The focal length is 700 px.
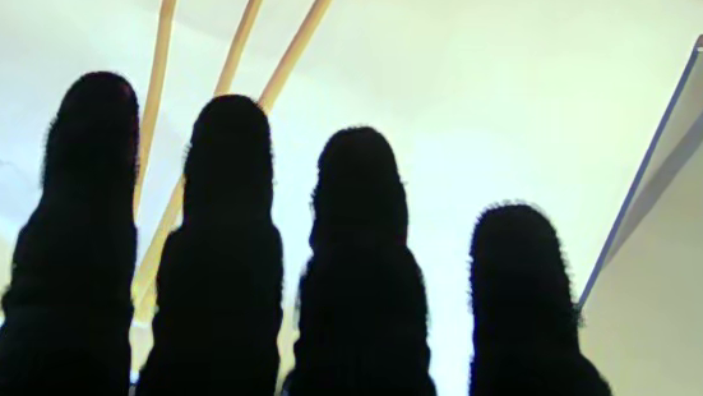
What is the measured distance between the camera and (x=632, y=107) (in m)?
0.522

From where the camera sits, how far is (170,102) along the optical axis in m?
0.557

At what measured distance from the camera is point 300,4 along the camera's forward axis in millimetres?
539

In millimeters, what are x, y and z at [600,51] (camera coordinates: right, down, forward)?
(160, -100, 518)

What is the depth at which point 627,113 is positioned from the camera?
0.522m

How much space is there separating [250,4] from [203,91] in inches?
3.10

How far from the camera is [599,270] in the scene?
537 mm

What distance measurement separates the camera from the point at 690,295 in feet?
1.747

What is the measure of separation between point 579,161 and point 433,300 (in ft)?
0.458

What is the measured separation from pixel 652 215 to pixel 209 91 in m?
0.322

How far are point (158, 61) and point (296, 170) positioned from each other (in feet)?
0.479

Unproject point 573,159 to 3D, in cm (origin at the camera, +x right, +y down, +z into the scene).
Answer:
(14.5, -2.9, 53.0)

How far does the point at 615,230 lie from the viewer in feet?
1.749

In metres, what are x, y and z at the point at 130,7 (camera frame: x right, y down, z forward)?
(-0.183, -0.160, 0.551)

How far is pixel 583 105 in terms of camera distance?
1.720ft

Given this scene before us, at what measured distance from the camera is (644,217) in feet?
1.738

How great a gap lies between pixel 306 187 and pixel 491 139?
0.136m

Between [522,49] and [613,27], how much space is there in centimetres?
5.6
